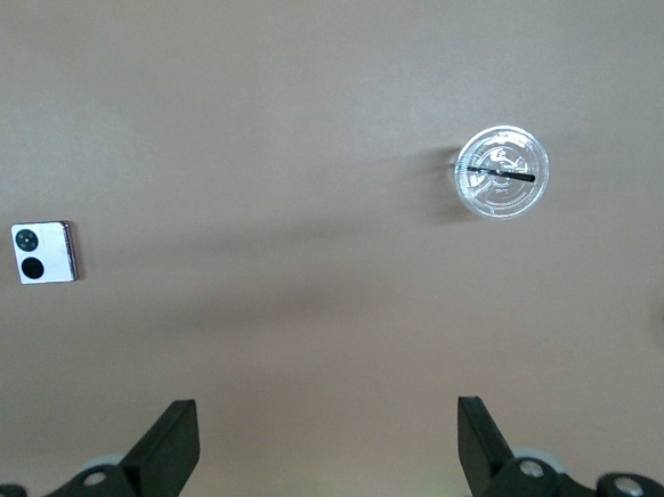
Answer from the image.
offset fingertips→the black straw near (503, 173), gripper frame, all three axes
16.4 cm right, 9.8 cm up and 30.2 cm forward
